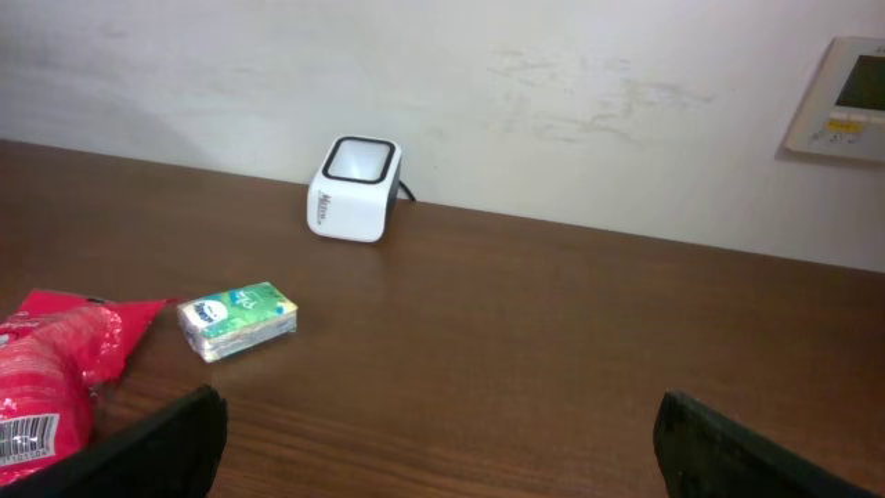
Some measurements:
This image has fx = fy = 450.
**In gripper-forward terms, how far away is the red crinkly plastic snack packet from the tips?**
16.0 centimeters

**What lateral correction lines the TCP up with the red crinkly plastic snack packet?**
Left by 23.5 centimeters

